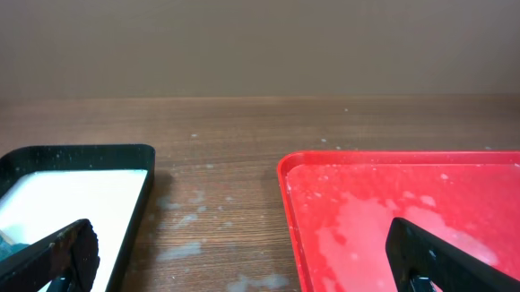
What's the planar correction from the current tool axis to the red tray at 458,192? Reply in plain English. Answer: The alignment correction needed for the red tray at 458,192 in the tool frame is 0.272 metres right and 0.156 metres down.
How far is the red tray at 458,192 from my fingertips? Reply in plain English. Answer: The fingertips are 0.384 metres from the red tray at 458,192.
